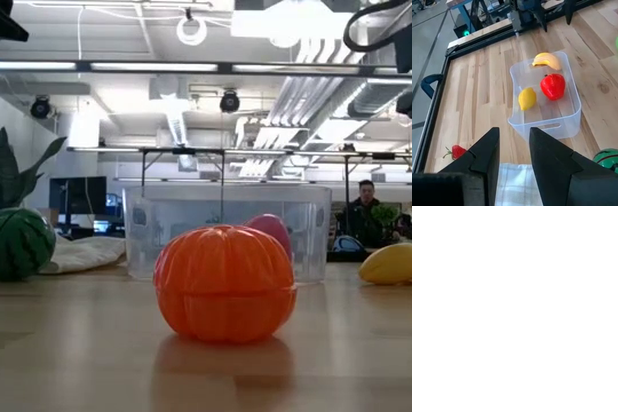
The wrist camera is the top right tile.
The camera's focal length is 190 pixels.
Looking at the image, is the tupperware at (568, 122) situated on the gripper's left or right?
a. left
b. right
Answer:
b
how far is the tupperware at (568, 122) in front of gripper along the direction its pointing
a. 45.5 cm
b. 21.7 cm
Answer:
b
